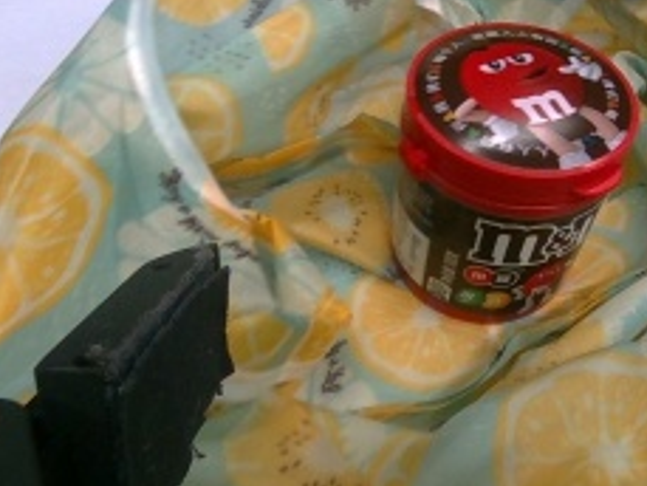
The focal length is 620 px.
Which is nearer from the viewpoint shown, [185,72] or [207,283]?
[207,283]

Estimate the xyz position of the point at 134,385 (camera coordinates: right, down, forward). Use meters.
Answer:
(-0.020, 0.015, 0.069)

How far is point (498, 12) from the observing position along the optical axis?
0.236 m

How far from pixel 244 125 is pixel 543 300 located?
110mm

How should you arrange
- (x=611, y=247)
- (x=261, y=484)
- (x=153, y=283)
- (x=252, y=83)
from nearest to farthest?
(x=153, y=283), (x=261, y=484), (x=252, y=83), (x=611, y=247)

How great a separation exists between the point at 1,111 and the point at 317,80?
155 millimetres

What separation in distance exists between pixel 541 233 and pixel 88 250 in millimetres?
112

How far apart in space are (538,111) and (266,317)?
8.6cm

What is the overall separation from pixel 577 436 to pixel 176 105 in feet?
0.443

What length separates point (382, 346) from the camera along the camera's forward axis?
0.196 m

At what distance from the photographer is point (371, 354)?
0.195 metres

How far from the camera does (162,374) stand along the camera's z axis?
76 mm

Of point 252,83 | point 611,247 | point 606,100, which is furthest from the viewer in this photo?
point 611,247

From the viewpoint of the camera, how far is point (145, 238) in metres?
0.147

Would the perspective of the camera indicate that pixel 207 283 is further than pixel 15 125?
No

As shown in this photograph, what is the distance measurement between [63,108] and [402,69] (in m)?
0.114

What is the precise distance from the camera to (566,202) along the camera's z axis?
0.151m

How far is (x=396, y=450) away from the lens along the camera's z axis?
147 mm

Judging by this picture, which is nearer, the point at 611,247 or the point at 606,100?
the point at 606,100

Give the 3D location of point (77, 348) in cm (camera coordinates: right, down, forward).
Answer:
(-2.7, 1.2, 7.0)

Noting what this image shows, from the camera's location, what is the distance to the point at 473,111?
0.509 ft

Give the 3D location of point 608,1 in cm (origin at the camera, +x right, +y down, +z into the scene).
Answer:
(10.3, -8.8, 21.1)

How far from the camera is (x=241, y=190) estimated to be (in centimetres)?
21.6
